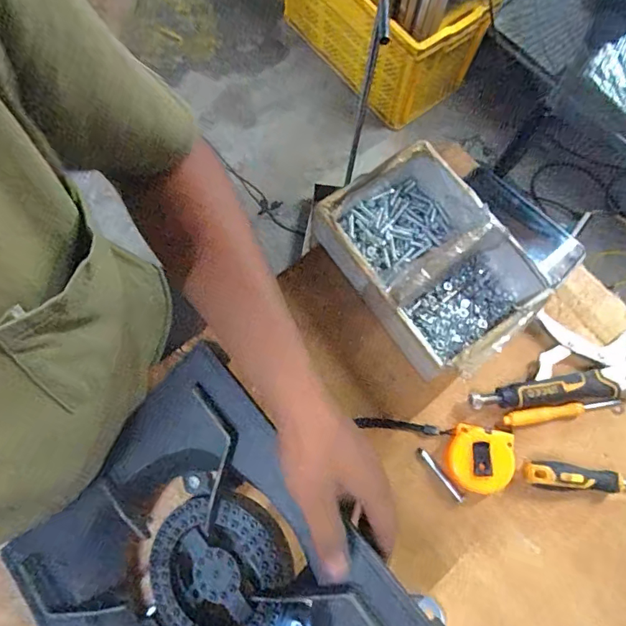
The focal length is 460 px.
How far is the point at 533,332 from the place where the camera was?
52.9cm

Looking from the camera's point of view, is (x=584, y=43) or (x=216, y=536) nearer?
(x=216, y=536)

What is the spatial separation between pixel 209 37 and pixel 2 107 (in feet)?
5.571

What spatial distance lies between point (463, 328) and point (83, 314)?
394mm

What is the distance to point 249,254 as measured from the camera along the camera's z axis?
35.0cm

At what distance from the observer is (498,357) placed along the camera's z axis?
51.9 cm

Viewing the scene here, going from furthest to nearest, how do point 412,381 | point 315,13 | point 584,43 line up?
point 315,13
point 584,43
point 412,381

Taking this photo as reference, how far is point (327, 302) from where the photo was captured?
0.540 m

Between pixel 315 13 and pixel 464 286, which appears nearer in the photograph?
pixel 464 286

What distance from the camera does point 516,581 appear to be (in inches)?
18.14

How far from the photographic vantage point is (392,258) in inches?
20.99

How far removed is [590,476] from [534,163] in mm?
1349

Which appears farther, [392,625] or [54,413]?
[392,625]

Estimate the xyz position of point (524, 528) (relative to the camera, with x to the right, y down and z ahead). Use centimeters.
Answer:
(21.7, 22.1, 47.6)

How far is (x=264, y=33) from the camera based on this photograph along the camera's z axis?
160.0 centimetres

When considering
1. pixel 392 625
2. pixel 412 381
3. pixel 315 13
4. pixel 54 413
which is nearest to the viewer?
pixel 54 413

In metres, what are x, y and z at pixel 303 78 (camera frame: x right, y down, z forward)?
(-0.034, -0.814, 1.612)

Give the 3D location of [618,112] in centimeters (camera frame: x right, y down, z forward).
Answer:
(89.6, -58.9, 136.2)

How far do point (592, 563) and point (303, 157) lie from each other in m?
1.405

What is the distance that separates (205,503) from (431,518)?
231 millimetres

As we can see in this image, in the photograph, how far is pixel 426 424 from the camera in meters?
0.502

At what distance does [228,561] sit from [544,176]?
5.157ft

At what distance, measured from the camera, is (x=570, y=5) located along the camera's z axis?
51.80 inches
